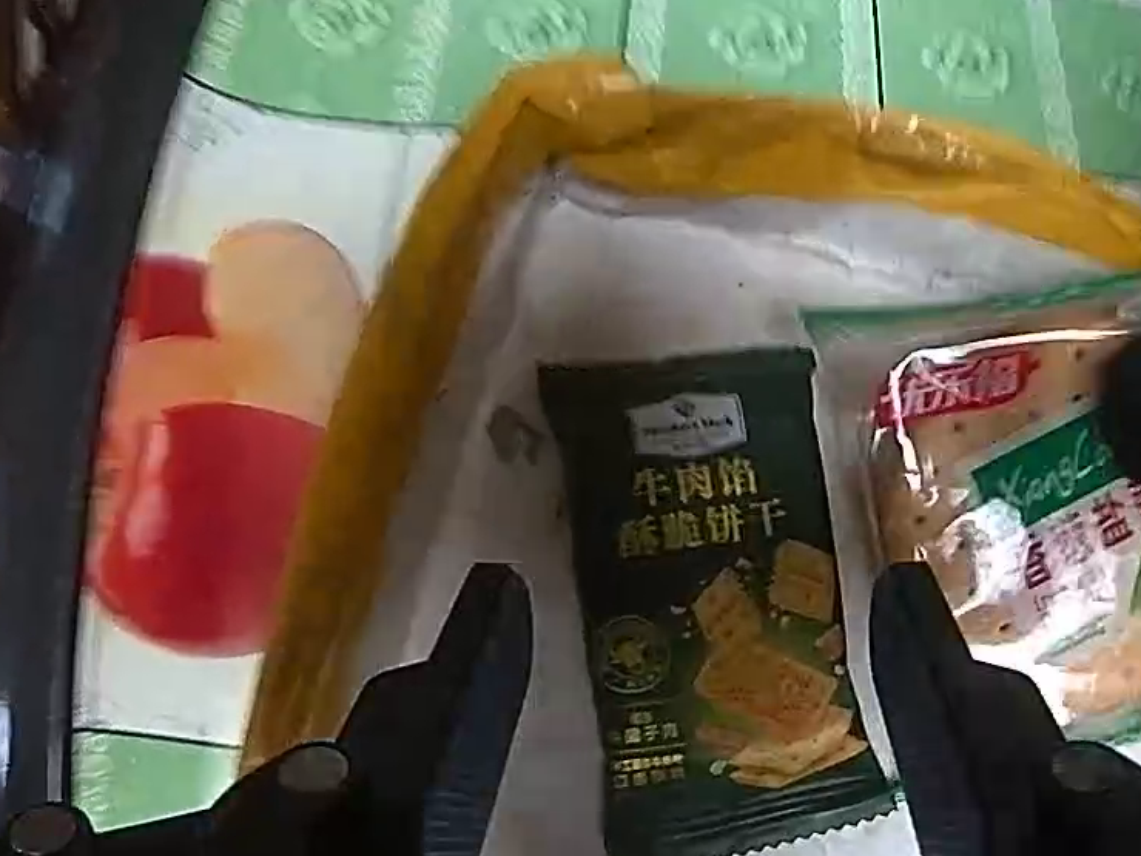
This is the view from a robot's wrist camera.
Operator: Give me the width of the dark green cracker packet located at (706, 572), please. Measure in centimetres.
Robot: Around 4.4 centimetres across.
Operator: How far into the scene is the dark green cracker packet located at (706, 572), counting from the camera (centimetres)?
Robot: Roughly 15.8 centimetres from the viewpoint.
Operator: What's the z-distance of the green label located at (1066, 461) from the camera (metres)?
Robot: The green label located at (1066, 461) sits about 0.144 metres away.
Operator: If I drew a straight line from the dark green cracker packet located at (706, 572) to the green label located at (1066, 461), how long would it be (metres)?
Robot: I get 0.062 metres.
